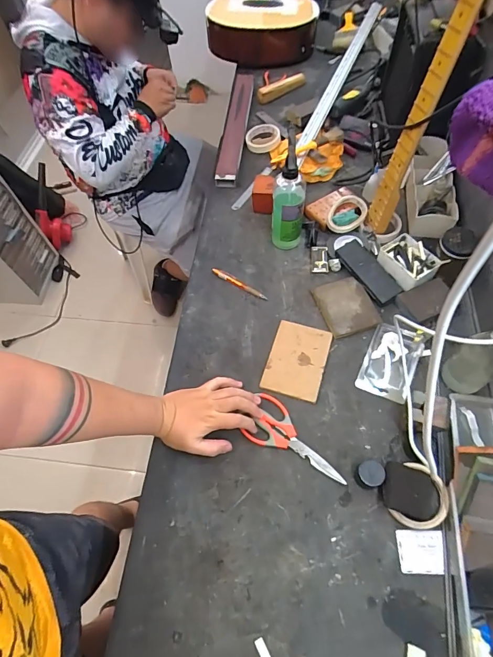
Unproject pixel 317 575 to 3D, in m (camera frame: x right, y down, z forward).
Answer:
(0.102, 0.355, 0.539)

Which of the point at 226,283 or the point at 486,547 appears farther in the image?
the point at 226,283

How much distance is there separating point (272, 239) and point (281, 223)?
0.251 ft

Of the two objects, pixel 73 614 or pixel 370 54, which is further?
pixel 370 54

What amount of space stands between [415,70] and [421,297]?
1.798ft

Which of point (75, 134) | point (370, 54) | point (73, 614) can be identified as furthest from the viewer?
point (370, 54)

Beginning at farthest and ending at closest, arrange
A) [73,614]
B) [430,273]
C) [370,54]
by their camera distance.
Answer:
[370,54] → [430,273] → [73,614]

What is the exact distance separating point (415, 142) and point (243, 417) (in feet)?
1.894

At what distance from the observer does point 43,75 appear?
897 mm

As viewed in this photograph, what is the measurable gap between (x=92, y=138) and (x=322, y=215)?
620mm

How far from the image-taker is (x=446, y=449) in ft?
1.902

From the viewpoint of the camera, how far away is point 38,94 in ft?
3.069

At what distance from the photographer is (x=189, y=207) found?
4.370ft

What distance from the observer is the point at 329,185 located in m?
0.945

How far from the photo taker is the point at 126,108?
1.048 m

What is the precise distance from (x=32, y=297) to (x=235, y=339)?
136.4cm

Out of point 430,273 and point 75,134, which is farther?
point 75,134

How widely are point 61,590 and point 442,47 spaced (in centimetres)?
103.9

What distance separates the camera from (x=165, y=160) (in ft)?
3.979

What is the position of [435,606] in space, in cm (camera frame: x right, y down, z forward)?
(26.0, 38.3, 51.5)

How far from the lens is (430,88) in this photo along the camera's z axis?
0.645m

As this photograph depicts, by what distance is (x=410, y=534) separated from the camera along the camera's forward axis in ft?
1.833

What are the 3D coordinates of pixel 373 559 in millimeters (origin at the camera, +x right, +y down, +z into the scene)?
(185, 337, 546)
